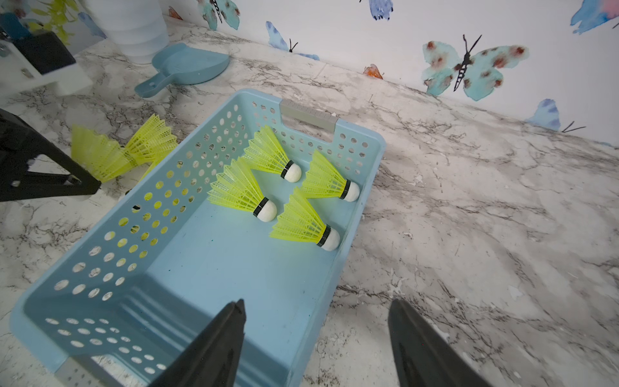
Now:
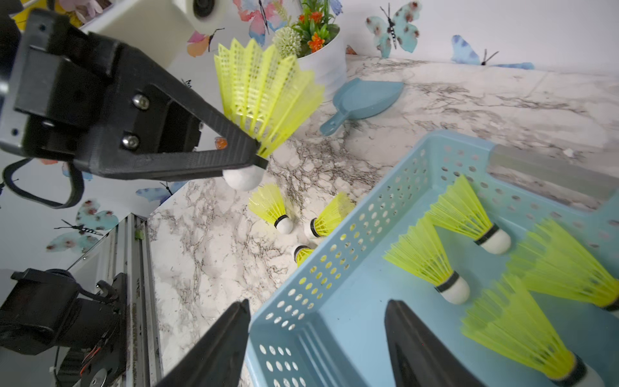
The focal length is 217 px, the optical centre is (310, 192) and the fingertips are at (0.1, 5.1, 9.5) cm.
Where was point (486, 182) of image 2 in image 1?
[283, 131]
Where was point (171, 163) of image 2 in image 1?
out of view
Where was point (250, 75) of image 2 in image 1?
out of view
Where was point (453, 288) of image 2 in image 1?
[264, 208]
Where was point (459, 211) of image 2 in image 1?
[265, 152]
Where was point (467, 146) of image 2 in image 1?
[265, 101]
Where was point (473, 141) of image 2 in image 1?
[269, 97]
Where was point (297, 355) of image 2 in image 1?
[123, 325]
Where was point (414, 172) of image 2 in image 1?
[231, 124]
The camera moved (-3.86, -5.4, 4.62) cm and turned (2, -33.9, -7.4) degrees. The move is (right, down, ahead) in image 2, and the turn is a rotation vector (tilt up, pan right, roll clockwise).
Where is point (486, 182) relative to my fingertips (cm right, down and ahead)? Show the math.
In image 1: (283, 131)
Lens distortion: small
Without the rotation = (283, 131) rotated by (-2, 33.9, 7.4) degrees = (428, 138)
Parallax in x = 428 − 486 = -58 px
Pixels from centre = 428 − 310 = 118 px
Depth = (focal length × move right − pixels from centre × move ahead) ÷ parallax = (217 × (-3.86) − 118 × 4.62) ÷ (-58) = (-837.62 − 545.16) ÷ (-58) = -1382.78 ÷ (-58) = 23.8 cm
Right of the camera = (x − centre x) × depth ÷ focal length = (486 − 310) × 23.8 ÷ 217 = 19.3 cm
Down from the camera = (y − centre y) × depth ÷ focal length = (182 − 192) × 23.8 ÷ 217 = -1.1 cm
From the fingertips = (right, down, depth) − fingertips = (19.3, -1.1, 23.8) − (0.1, 5.1, 9.5) = (19.2, -6.2, 14.3) cm
Would closing now pinch that exact spot? no
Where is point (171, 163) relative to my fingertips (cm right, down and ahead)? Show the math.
In image 1: out of view, so can't triangulate
Estimated depth ≈ 10.7 cm
Right of the camera = (x − centre x) × depth ÷ focal length = (171 − 310) × 10.7 ÷ 217 = -6.9 cm
Down from the camera = (y − centre y) × depth ÷ focal length = (163 − 192) × 10.7 ÷ 217 = -1.4 cm
From the fingertips = (right, down, depth) − fingertips = (-6.9, -1.4, 10.7) − (0.1, 5.1, 9.5) = (-7.0, -6.5, 1.2) cm
Would closing now pinch that exact spot? no
